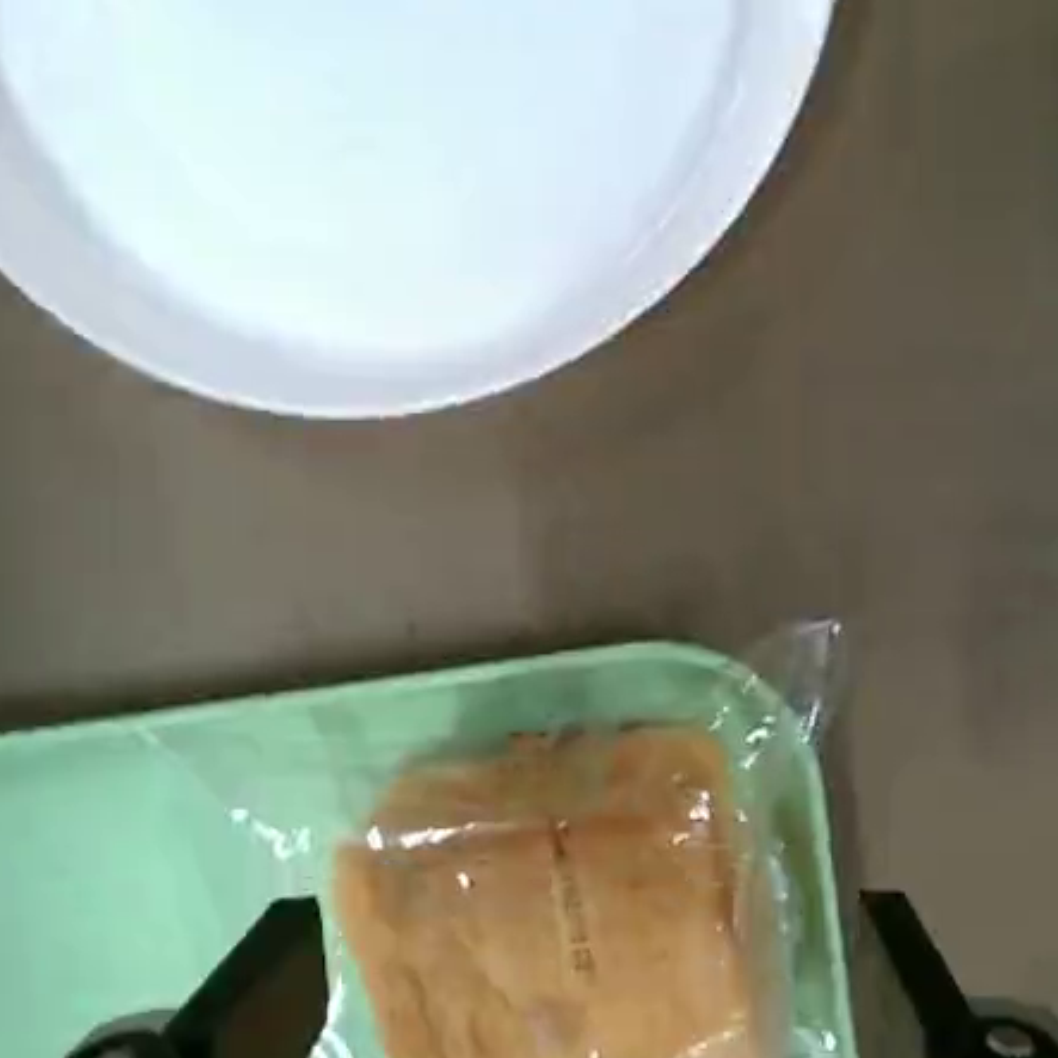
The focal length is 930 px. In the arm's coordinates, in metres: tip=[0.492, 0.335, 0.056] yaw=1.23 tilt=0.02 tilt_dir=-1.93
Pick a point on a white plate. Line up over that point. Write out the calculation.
White plate: at (330, 208)
Spot straight below the gripper: (612, 827)
Offset right in the image ≈ -0.057 m
Offset up in the image ≈ 0.126 m
Image right, in the arm's axes = (cos(yaw), sin(yaw)) = (cos(1.23), sin(1.23)) = (0.334, 0.942)
Image up, in the arm's axes = (-sin(yaw), cos(yaw)) = (-0.942, 0.334)
Move = offset right × image right + offset up × image up = -0.057 × (0.334, 0.942) + 0.126 × (-0.942, 0.334) = (-0.138, -0.012) m
New position = tip + move = (0.492, 0.335) + (-0.138, -0.012) = (0.354, 0.323) m
Distance to move = √((-0.138)² + (-0.012)²) = 0.139 m
Lined up before the move (within 0.02 m)? 0.139 ≥ 0.02, so no
